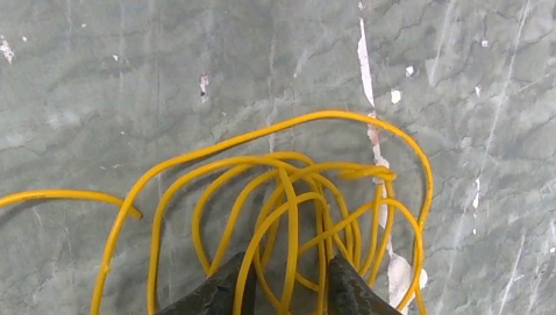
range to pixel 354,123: 0.154 m
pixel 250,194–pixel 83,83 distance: 0.053 m
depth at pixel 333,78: 0.149 m
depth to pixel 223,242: 0.147 m
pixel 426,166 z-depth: 0.159 m
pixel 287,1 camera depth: 0.142 m
